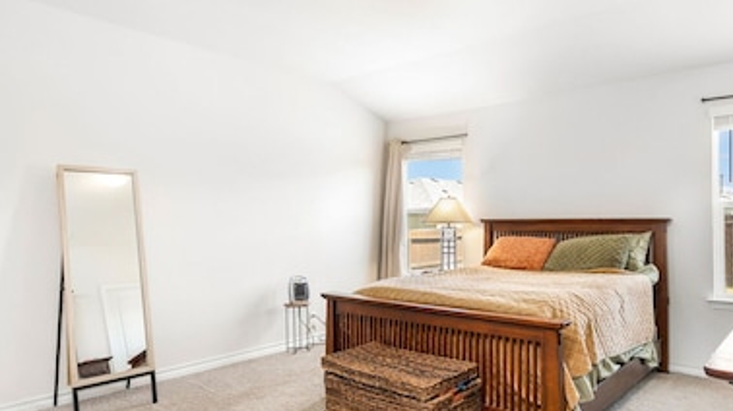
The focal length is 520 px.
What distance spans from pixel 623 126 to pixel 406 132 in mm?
2203

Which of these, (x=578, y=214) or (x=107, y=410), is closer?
(x=107, y=410)

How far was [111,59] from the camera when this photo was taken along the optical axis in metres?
3.70

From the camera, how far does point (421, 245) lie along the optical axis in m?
5.67

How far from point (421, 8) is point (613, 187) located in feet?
6.91

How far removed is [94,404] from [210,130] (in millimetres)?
2106

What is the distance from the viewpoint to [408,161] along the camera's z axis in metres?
5.59

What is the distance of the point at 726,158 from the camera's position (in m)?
3.76

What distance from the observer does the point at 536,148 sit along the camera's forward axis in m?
4.63

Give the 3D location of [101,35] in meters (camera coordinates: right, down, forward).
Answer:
(-1.77, -1.14, 3.65)

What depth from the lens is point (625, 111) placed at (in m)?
4.11

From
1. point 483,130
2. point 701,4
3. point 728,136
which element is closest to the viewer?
point 701,4

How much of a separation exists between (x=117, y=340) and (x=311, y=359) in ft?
4.92

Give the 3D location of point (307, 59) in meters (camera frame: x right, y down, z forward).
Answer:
(-0.48, -1.23, 4.48)

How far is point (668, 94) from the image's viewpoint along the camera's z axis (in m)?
3.91

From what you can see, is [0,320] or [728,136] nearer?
[0,320]

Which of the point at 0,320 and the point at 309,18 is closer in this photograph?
the point at 0,320

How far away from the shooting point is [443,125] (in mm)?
5283

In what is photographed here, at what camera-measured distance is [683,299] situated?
379 cm

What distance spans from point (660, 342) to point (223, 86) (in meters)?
3.92

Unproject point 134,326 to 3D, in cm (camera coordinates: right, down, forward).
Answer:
(-155, 82, 358)

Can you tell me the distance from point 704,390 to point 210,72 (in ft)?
13.9

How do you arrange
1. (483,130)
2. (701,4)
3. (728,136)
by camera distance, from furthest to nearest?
(483,130), (728,136), (701,4)
